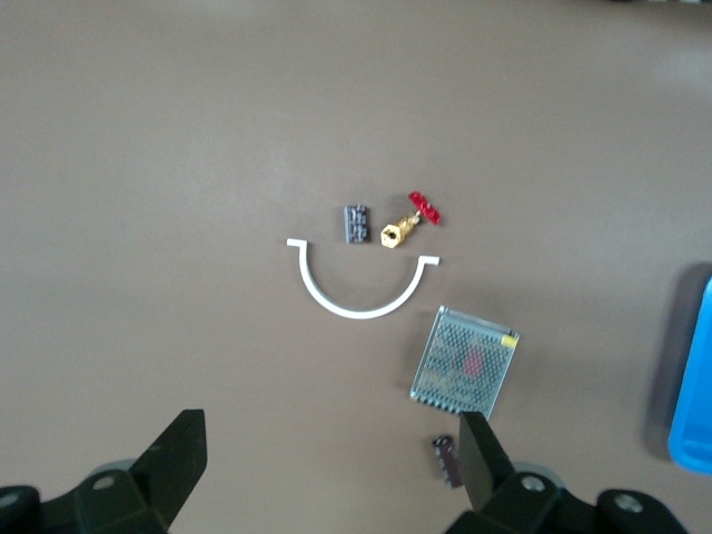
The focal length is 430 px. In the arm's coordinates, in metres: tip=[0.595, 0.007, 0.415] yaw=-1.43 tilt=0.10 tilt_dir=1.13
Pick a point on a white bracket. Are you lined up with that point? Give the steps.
White bracket: at (424, 260)
Going straight down, the gripper lands at: (377, 306)
Error right in the image ~ 0.061 m
Error up in the image ~ 0.060 m
Image right, in the arm's axes = (cos(yaw), sin(yaw)) = (cos(-1.43), sin(-1.43)) = (0.140, -0.990)
Image up, in the arm's axes = (-sin(yaw), cos(yaw)) = (0.990, 0.140)
Move = error right * image right + error up * image up = 0.061 * (0.140, -0.990) + 0.060 * (0.990, 0.140) = (0.068, -0.052) m
Goal = tip + move = (0.595, 0.007) + (0.068, -0.052) = (0.663, -0.045) m
Distance to move = sqrt(0.068**2 + (-0.052)**2) = 0.086 m
Lined up (within 0.02 m)? 0.086 >= 0.02, so no
